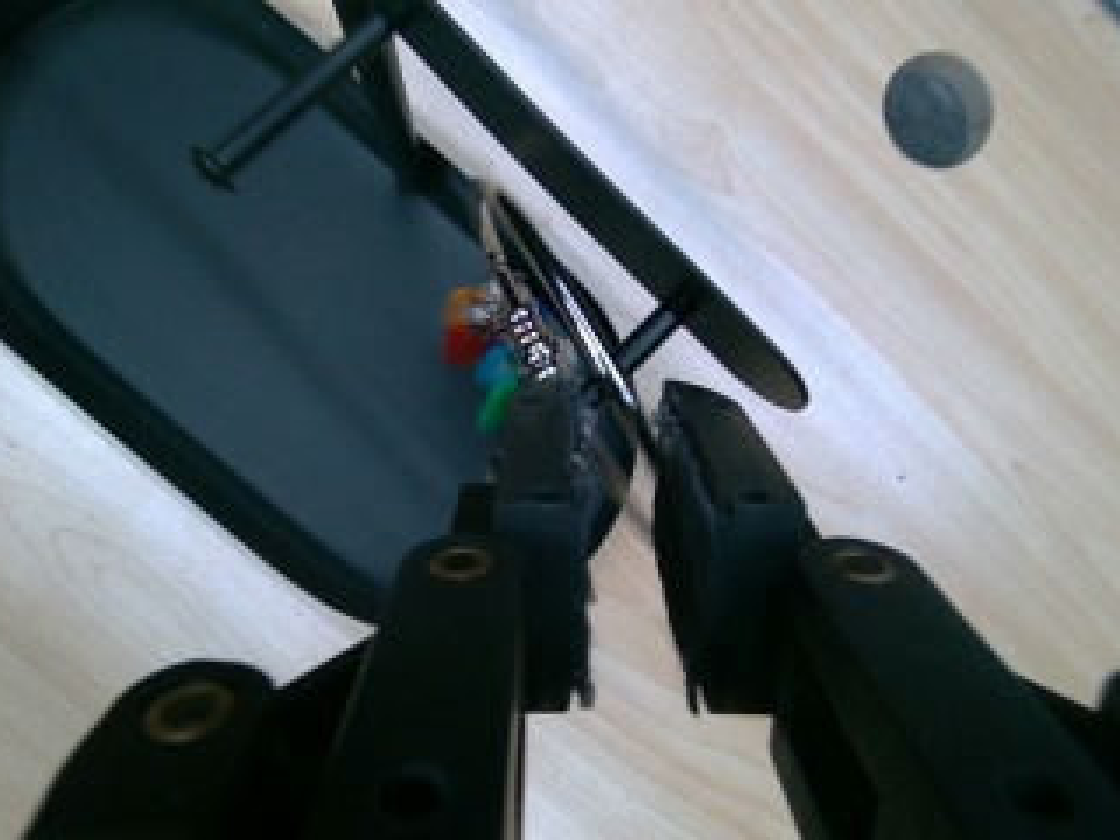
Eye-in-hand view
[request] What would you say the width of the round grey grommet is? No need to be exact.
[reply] around 49 mm
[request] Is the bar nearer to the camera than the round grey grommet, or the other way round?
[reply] the bar
